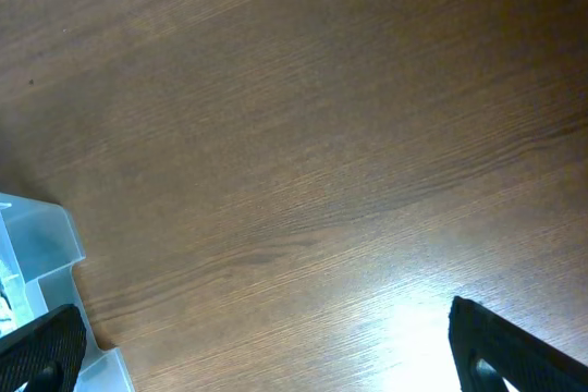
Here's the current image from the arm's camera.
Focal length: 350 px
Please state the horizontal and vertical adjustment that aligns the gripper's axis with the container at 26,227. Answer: left 188mm / down 74mm
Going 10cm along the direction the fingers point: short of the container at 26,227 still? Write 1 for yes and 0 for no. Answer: 1
